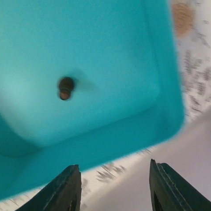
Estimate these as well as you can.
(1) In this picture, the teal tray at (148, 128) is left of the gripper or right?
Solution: Right.
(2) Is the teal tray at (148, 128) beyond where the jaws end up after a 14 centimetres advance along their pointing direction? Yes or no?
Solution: No.
